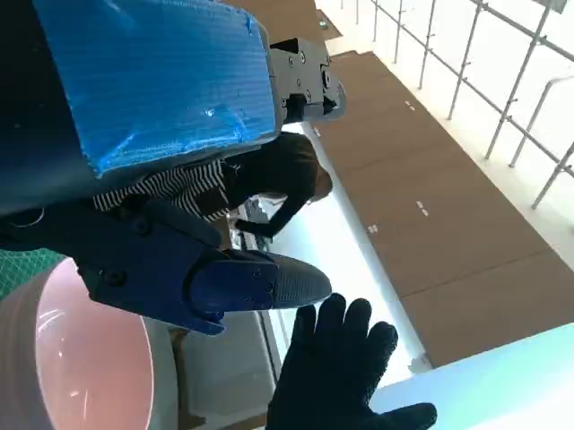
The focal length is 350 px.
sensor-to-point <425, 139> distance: 8.6 ft.
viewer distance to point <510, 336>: 5.9 ft.
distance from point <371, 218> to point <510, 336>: 3.3 ft.
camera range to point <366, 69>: 10.5 ft.
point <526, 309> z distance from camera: 6.1 ft.
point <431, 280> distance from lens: 6.7 ft.
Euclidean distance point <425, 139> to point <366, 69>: 3.3 ft.
